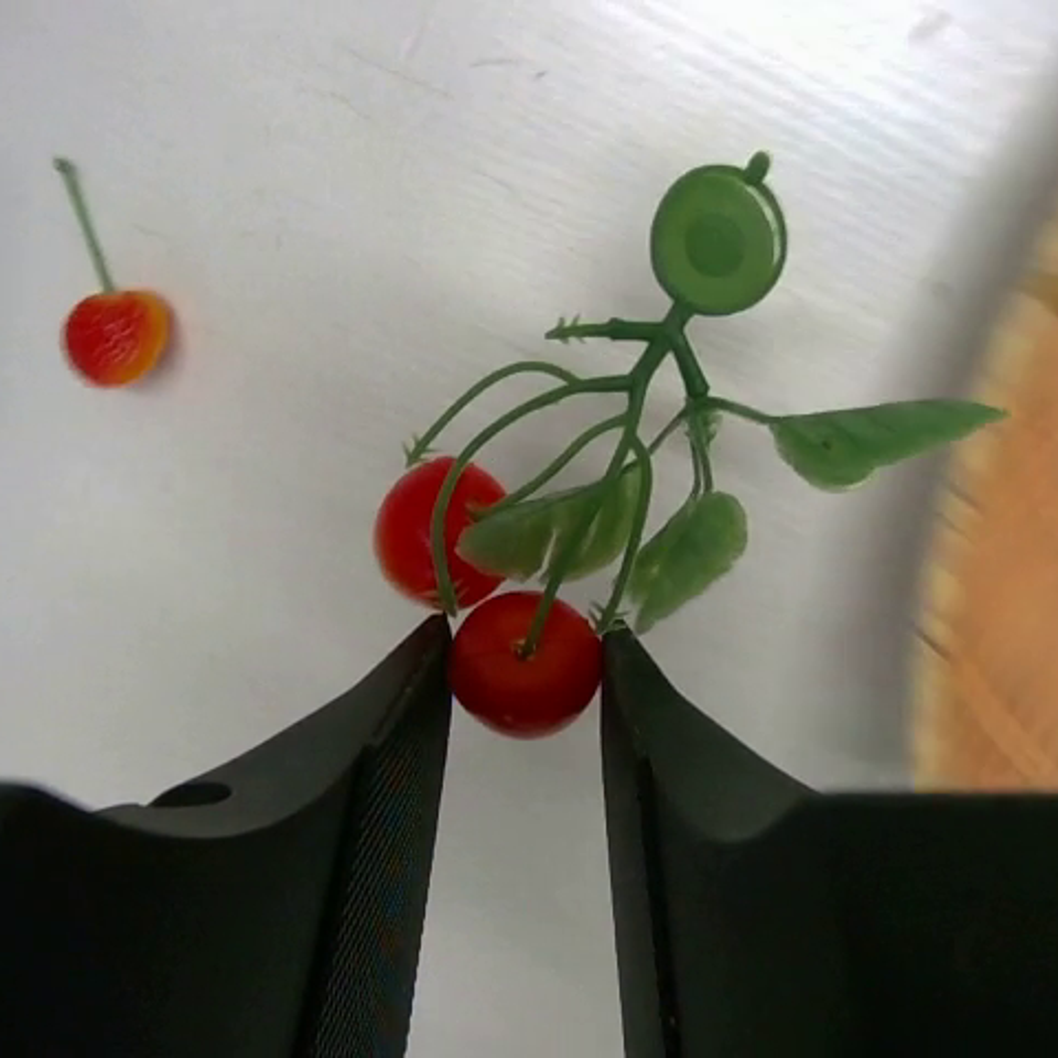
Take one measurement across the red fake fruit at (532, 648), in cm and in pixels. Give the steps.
Actual span ≈ 2.2 cm
Edges: (493, 728), (557, 600)
Span in pixels = sqrt((557 - 493)^2 + (728 - 600)^2) = 143 px
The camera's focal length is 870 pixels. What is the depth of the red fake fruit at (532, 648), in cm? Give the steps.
Distance = focal length * actual span / span in pixels = 870 * 2.2 / 143 = 13.4 cm
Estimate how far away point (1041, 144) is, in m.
0.188
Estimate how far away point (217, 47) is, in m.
0.197
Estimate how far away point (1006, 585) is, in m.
0.193
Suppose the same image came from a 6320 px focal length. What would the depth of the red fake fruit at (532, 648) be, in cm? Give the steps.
Distance = focal length * actual span / span in pixels = 6320 * 2.2 / 143 = 97.2 cm
